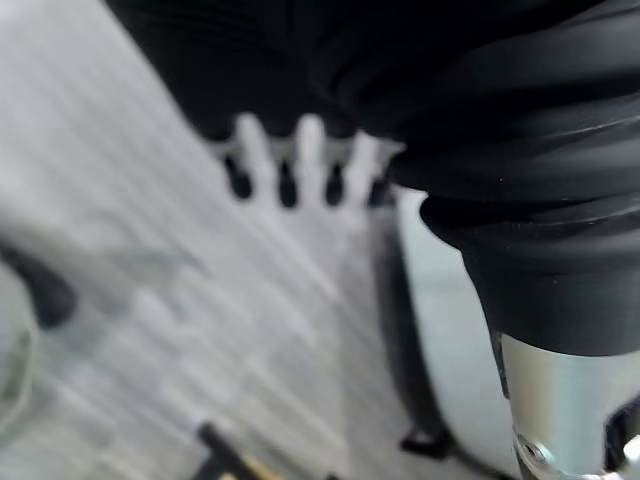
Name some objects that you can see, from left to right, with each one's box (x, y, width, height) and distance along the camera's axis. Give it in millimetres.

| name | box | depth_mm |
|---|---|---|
| black plastic part | [0, 242, 77, 87] | 434 |
| black plastic part | [198, 423, 62, 57] | 439 |
| black plastic part | [278, 163, 20, 46] | 166 |
| black plastic part | [325, 165, 20, 42] | 181 |

